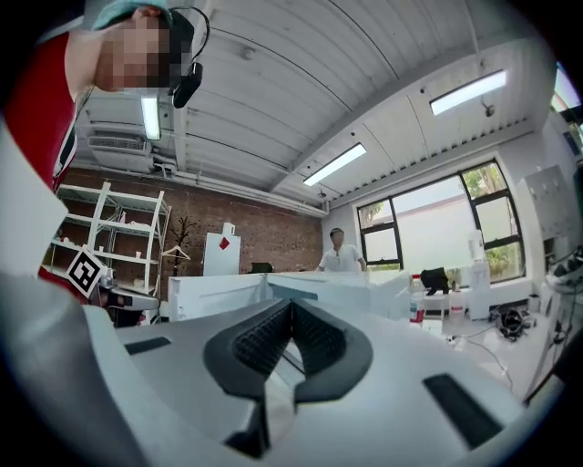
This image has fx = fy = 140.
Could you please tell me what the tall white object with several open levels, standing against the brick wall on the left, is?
A shelving unit
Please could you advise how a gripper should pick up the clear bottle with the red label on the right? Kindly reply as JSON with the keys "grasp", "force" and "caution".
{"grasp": "close the jaws around the sides of the body", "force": "gentle but firm", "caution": "keep it upright and avoid knocking nearby items"}
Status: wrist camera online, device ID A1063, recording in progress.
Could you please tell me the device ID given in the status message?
A1063
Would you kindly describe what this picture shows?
A wide-angle view past a black gripper shows a bright room with a brick wall, white shelves, a large window, and two people, one close by on the left and one further back in a white top.
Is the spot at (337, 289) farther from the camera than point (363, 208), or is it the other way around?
point (363, 208)
